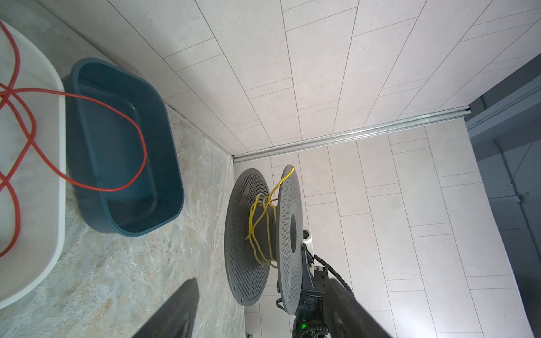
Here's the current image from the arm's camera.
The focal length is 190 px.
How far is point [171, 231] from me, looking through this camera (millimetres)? 440
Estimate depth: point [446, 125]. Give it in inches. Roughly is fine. 29
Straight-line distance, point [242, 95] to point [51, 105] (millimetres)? 395
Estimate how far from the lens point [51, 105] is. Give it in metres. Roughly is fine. 0.21
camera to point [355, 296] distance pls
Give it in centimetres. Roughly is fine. 74
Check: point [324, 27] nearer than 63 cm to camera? Yes.
